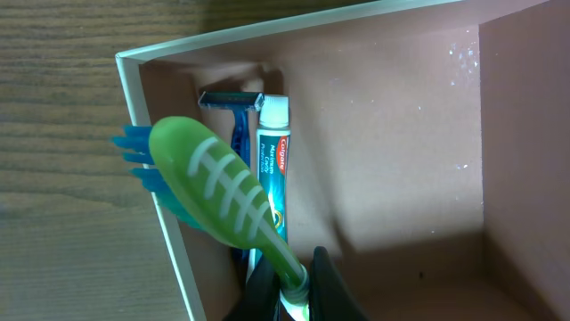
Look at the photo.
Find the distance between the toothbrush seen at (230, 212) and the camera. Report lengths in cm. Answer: 6.7 cm
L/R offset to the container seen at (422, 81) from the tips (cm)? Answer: Right: 9.1 cm
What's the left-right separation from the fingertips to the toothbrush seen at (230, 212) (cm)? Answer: Left: 1.2 cm
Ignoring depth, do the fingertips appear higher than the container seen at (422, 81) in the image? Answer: No
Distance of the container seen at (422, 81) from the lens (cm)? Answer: 19.1 cm
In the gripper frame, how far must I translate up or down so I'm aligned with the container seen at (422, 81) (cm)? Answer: Up: 3.5 cm
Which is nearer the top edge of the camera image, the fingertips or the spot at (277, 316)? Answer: The fingertips
